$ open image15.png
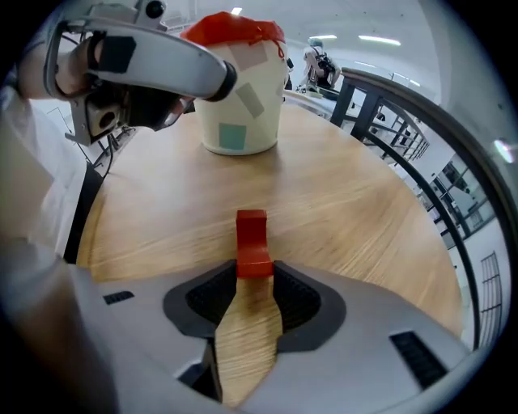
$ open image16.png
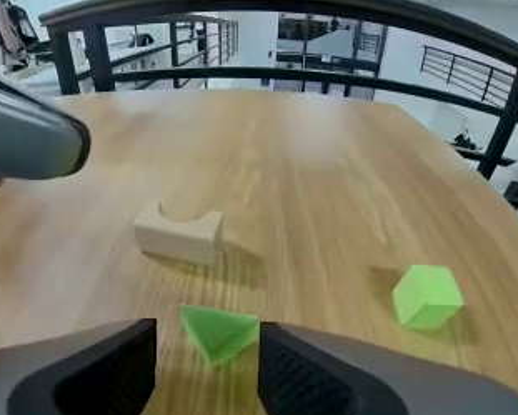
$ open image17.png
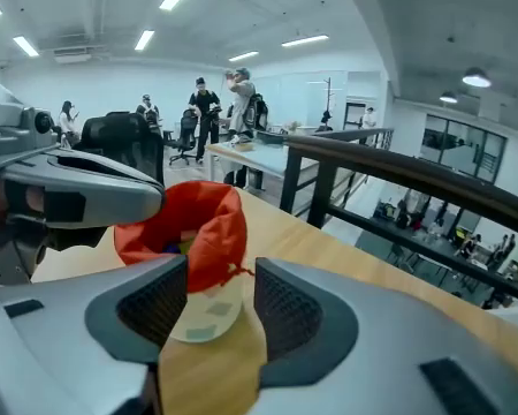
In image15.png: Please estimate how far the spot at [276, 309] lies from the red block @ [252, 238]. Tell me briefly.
~3.0 inches
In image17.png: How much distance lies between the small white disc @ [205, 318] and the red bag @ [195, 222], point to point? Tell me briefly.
~6.3 inches
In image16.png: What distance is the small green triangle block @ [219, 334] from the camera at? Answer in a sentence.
The camera is 5.3 inches from the small green triangle block @ [219, 334].
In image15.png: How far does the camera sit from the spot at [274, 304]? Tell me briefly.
3.9 inches.
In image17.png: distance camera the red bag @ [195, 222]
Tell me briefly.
12.0 inches or so.
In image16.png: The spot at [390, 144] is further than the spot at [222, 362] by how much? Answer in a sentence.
I'd say 10.2 inches.
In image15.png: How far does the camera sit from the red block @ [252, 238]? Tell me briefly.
Close to 4.9 inches.
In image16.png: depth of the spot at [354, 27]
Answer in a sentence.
It's 223.8 inches away.
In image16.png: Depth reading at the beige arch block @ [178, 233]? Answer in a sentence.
I'd estimate 6.2 inches.
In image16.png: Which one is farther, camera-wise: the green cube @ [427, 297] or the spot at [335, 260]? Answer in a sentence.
The spot at [335, 260], it's more distant.
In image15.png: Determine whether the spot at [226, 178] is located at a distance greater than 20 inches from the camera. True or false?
false
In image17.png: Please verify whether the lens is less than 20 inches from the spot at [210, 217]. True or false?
true
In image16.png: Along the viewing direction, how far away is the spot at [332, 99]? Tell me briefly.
22.3 inches from the camera.
